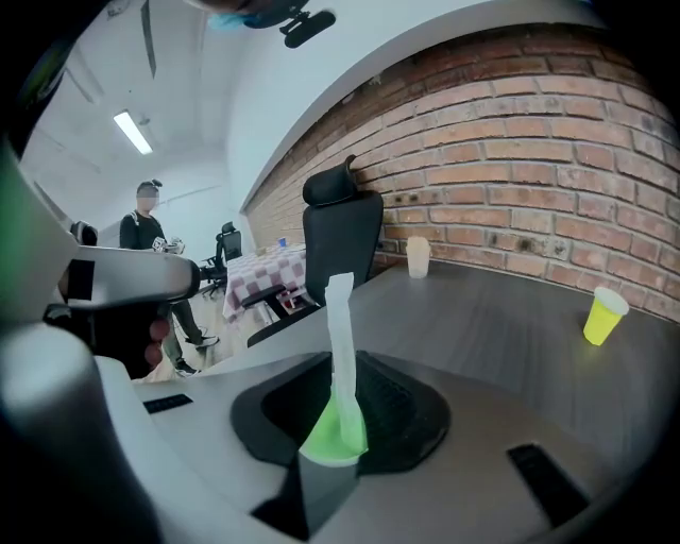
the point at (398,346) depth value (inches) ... 9
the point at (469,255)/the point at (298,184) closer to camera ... point at (469,255)
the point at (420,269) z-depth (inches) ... 15
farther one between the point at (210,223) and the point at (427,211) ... point at (210,223)
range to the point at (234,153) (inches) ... 65
